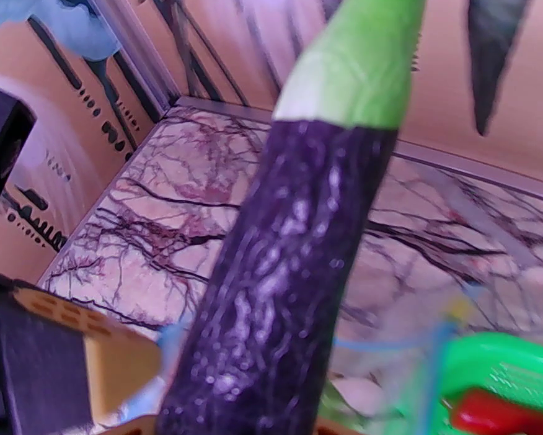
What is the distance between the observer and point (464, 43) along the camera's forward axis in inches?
13.56

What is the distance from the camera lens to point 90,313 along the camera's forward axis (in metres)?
0.160

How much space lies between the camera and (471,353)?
0.865 feet

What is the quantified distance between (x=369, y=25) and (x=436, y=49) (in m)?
0.370

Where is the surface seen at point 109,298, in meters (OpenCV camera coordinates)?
(-0.202, 0.105, 0.492)

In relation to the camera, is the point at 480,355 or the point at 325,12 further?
the point at 325,12

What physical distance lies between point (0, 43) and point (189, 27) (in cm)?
27.0

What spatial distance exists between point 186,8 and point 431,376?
0.513 metres

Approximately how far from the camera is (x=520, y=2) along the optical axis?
0.887 ft

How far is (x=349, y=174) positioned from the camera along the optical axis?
0.059m

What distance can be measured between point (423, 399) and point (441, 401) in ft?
0.201

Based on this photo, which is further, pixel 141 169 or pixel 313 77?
pixel 141 169

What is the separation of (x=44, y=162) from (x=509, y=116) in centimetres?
62.6

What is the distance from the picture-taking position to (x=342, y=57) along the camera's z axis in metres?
0.061

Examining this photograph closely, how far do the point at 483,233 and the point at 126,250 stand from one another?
1.436 ft

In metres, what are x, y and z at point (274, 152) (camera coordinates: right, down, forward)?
(0.001, -0.010, 0.063)

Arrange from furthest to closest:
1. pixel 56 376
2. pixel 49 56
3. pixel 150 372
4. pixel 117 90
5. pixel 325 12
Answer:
pixel 117 90 → pixel 49 56 → pixel 325 12 → pixel 150 372 → pixel 56 376

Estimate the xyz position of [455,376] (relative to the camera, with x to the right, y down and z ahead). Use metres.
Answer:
(0.138, 0.117, 0.266)

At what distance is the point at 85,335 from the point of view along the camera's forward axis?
127mm

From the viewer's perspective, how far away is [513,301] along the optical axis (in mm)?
356

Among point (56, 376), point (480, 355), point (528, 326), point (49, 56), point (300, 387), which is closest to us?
point (300, 387)

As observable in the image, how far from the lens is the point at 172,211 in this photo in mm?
539
